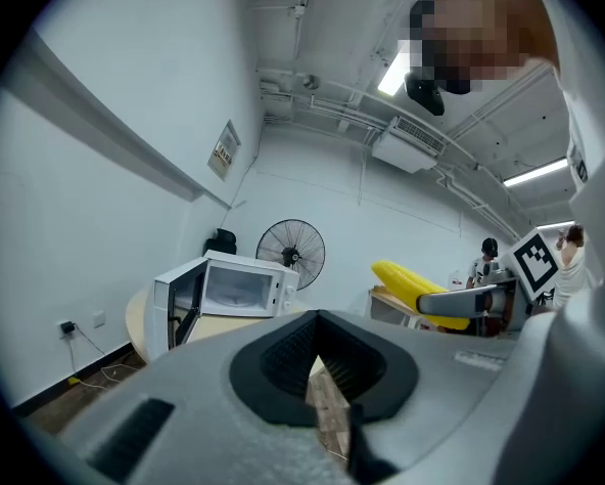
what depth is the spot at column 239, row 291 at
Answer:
The range from the camera to the spot at column 239, row 291 is 0.85 m.
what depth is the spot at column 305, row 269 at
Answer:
The range from the camera to the spot at column 305, row 269 is 1.69 m.
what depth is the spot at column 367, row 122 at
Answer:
The range from the camera to the spot at column 367, row 122 is 1.76 m.
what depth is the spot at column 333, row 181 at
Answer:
The range from the camera to the spot at column 333, row 181 is 2.25 m.
